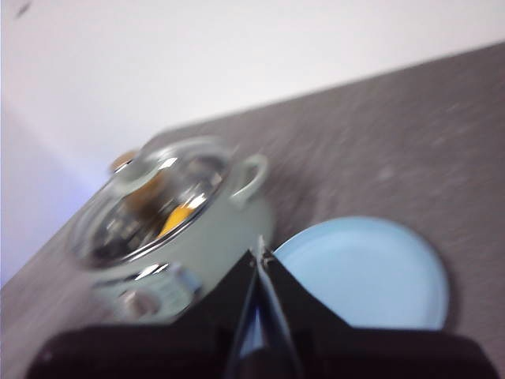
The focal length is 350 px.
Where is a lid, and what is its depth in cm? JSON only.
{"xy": [156, 193], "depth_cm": 55.1}
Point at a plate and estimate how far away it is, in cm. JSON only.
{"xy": [367, 268], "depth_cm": 38.2}
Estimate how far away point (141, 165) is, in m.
0.421
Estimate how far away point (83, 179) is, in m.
1.465
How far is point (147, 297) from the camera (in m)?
0.373
